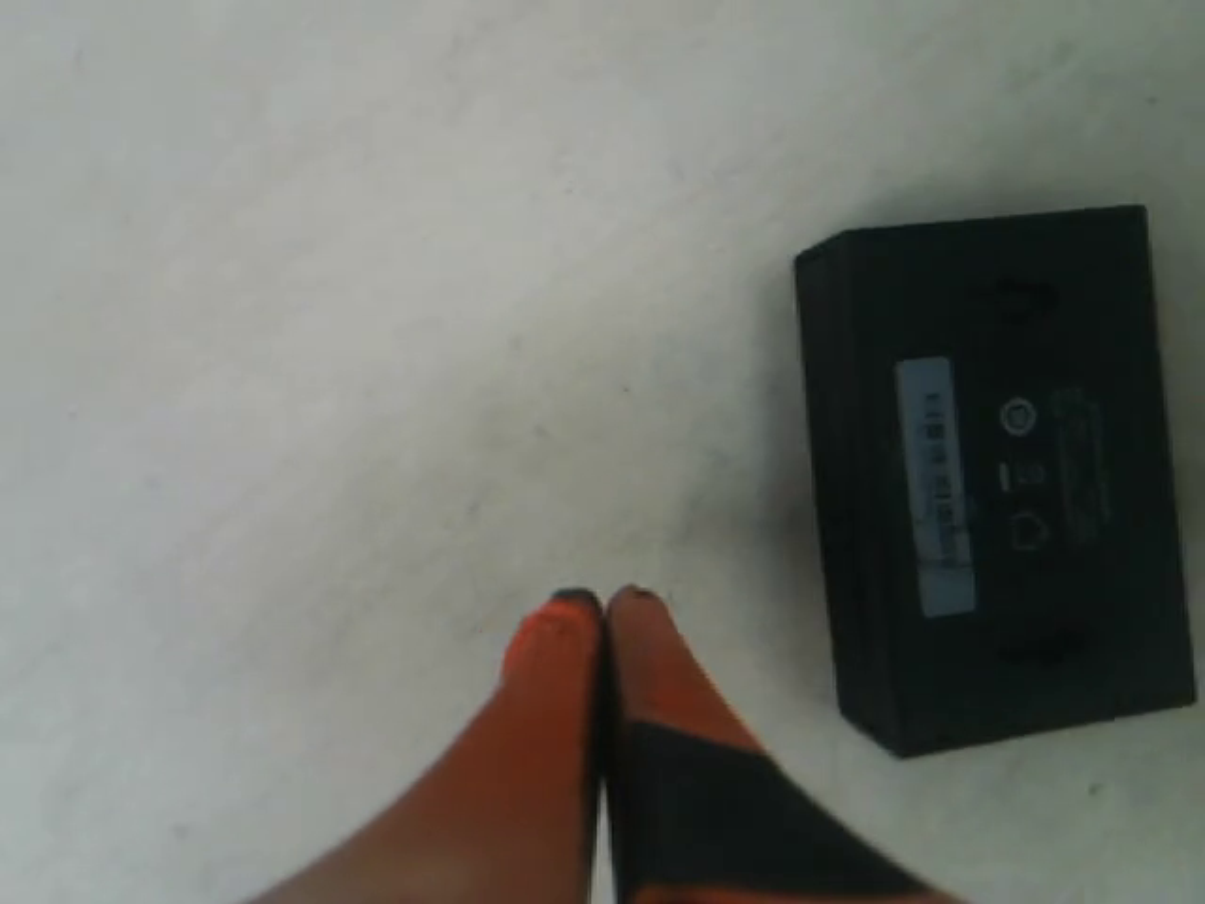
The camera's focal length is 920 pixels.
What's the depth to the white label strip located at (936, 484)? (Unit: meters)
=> 0.141 meters
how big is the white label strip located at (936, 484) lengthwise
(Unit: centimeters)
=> 3.9 centimeters
